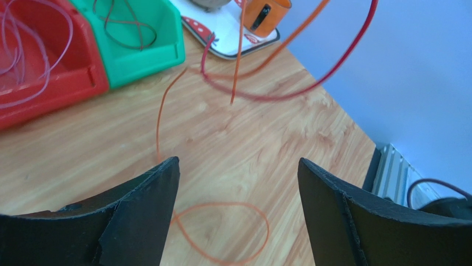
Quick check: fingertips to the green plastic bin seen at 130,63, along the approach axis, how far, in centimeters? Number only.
15.5

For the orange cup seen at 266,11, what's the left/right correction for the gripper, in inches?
right: 2.0

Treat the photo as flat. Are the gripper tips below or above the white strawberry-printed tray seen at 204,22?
below

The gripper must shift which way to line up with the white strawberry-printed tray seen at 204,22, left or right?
left

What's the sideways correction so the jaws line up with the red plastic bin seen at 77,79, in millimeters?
left: 159

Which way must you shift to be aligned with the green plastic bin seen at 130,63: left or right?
left

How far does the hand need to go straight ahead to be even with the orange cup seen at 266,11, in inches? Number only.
16.5

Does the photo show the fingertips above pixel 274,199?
yes

